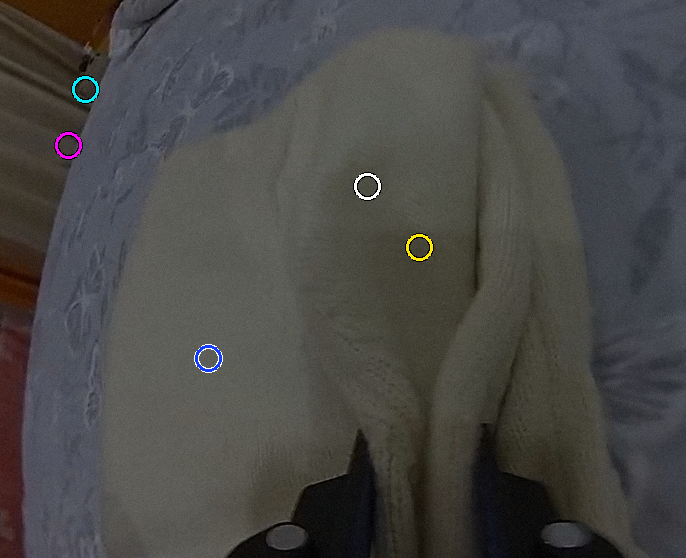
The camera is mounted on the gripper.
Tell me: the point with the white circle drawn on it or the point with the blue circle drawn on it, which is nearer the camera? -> the point with the white circle drawn on it
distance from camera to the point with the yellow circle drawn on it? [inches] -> 6 inches
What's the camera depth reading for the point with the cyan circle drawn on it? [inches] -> 72 inches
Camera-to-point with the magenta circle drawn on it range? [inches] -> 68 inches
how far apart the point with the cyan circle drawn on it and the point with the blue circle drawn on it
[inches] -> 85 inches
